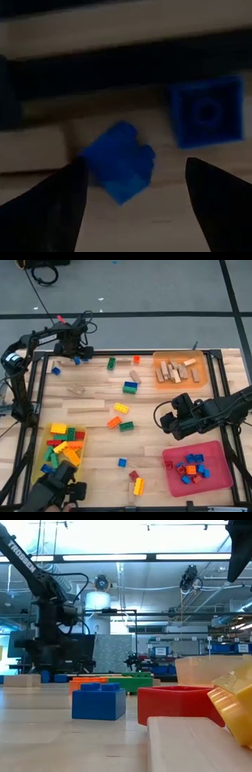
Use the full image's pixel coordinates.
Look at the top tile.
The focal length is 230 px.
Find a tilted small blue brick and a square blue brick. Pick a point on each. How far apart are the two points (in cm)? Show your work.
Tilted small blue brick: pixel (119, 162), depth: about 10.8 cm
Square blue brick: pixel (206, 112), depth: about 11.2 cm
Gap across the image: about 4.9 cm
Depth gap = 11.2 - 10.8 = 0.4 cm
Distance = sqrt(gap across the image^2 + depth gap^2) = sqrt(4.9^2 + 0.4^2) = 4.9 cm
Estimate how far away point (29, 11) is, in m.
0.122
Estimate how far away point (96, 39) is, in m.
0.125
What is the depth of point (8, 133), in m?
0.123
